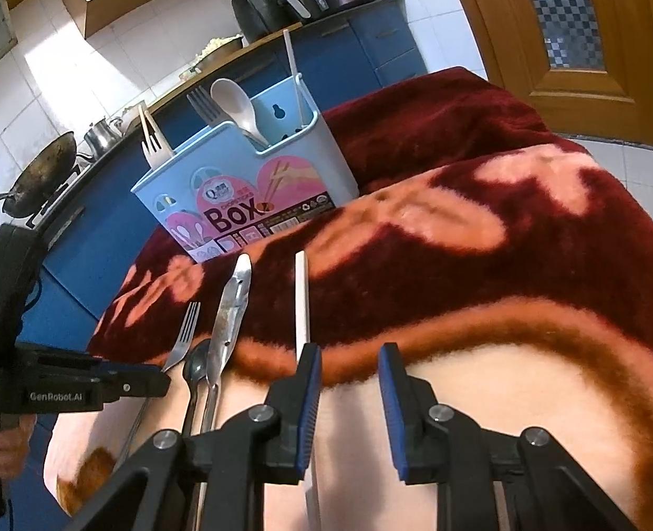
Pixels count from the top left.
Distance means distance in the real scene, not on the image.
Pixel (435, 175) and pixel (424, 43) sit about 142.3 centimetres from each other.
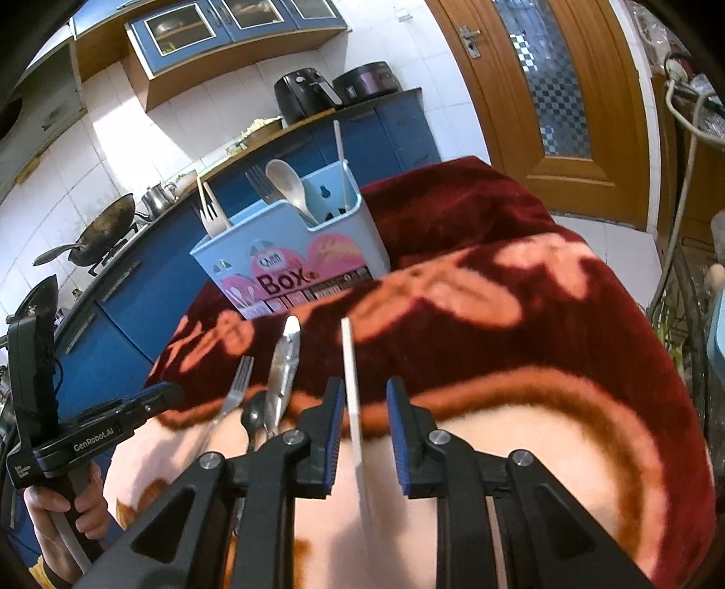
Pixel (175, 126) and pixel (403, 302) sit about 134.0 centimetres from each other.
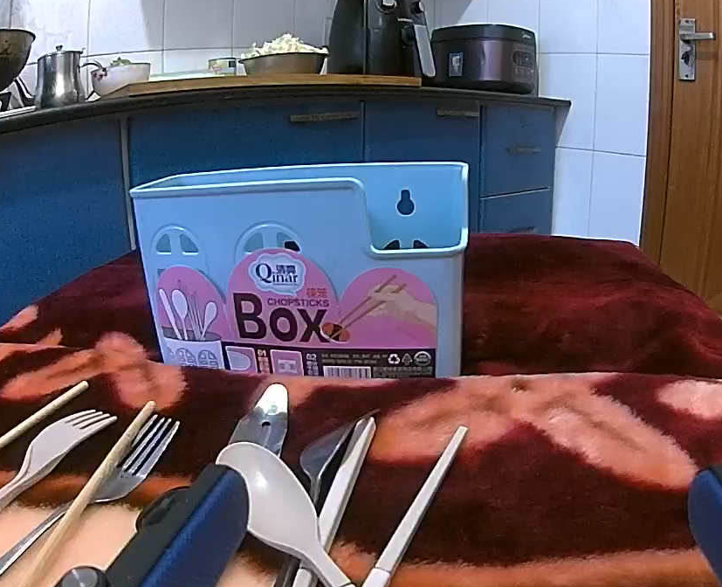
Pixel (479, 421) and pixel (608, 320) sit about 14.8 centimetres from each other.
